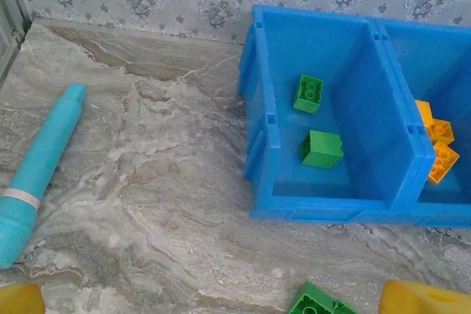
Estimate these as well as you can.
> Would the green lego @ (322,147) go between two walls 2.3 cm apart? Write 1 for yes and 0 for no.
0
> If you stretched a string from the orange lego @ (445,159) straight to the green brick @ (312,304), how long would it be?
Approximately 27 cm.
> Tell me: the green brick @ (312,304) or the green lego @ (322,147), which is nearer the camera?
Should be the green brick.
